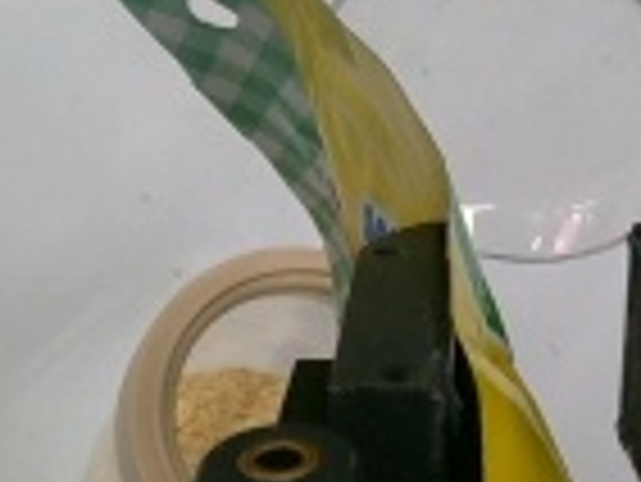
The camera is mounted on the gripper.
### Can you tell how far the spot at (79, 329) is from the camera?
30.1 centimetres.

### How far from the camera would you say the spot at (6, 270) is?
30.3 centimetres.

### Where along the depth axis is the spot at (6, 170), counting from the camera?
31.6 centimetres.

